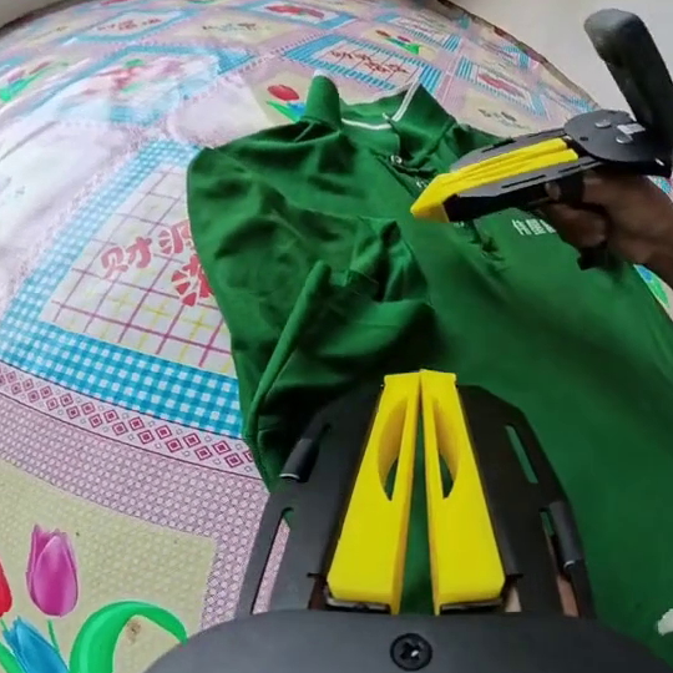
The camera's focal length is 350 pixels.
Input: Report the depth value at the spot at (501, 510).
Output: 0.066 m from the camera.
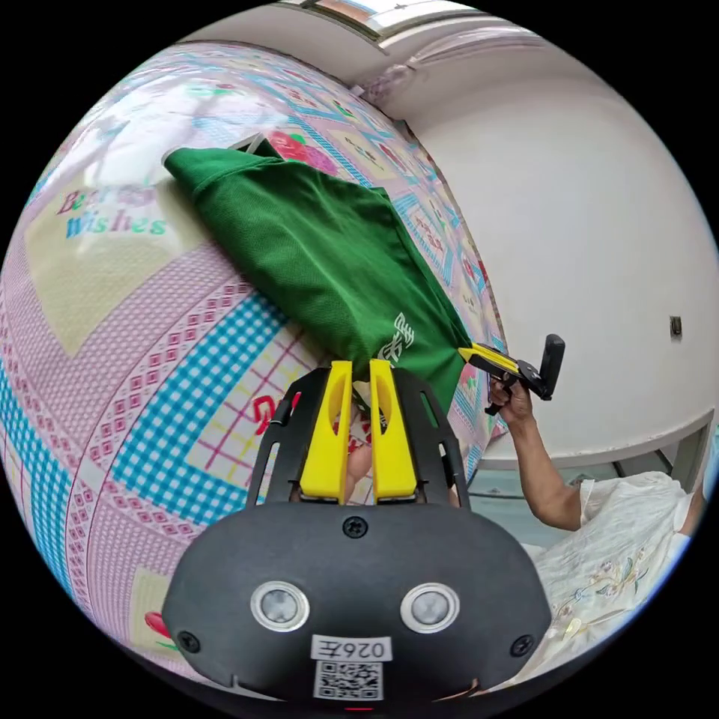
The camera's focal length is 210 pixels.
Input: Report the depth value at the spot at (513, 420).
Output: 0.321 m from the camera.
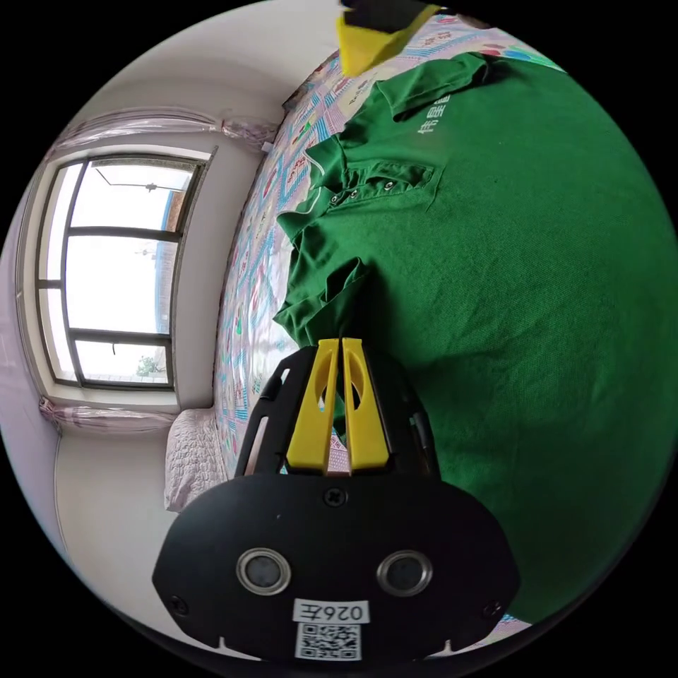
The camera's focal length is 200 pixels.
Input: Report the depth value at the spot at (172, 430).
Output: 1.372 m from the camera.
